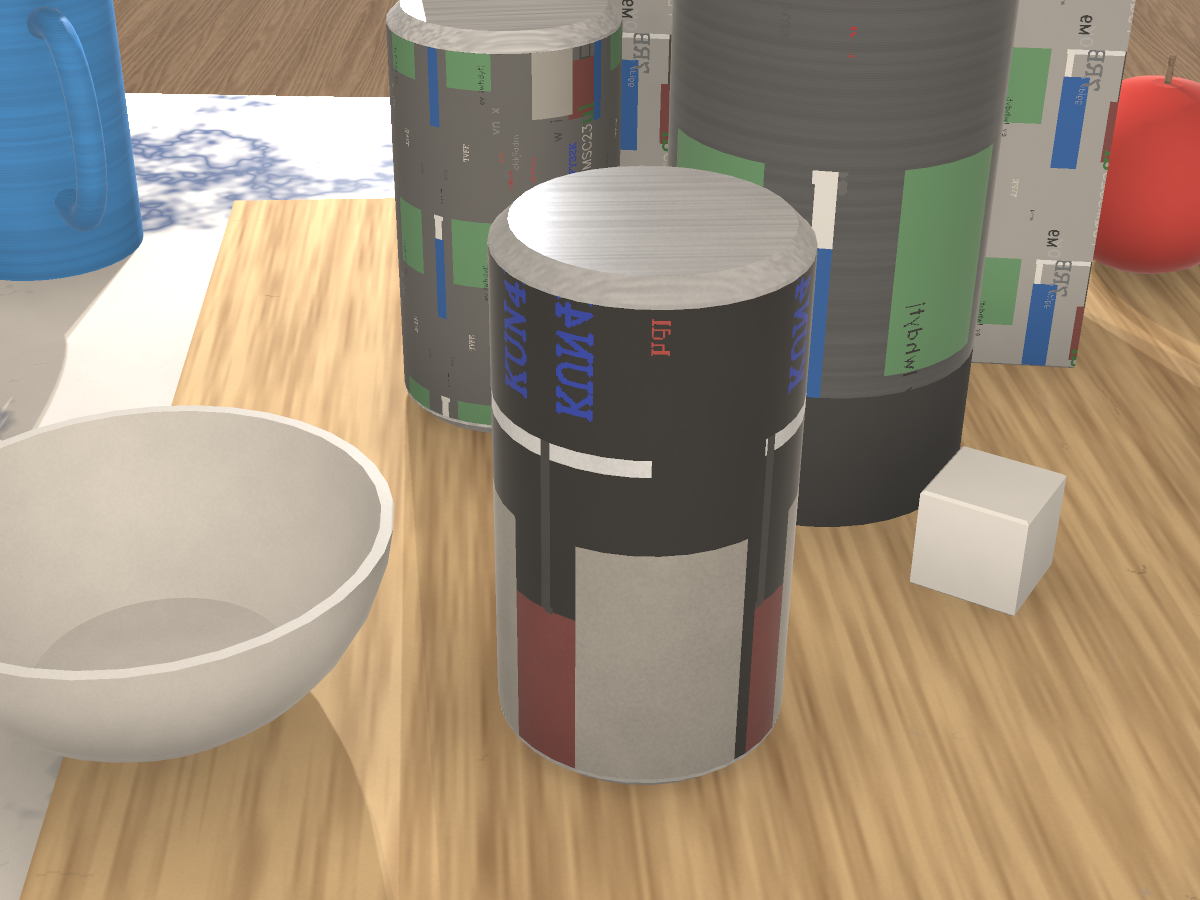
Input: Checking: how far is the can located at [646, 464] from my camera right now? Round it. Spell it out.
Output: thirty-three centimetres
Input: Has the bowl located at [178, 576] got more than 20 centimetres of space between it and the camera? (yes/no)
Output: yes
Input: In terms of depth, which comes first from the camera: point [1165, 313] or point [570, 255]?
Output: point [570, 255]
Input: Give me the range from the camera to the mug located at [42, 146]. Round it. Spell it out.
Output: fifty-nine centimetres
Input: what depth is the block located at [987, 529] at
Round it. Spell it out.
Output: forty-three centimetres
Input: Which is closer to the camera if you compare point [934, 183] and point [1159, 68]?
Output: point [934, 183]
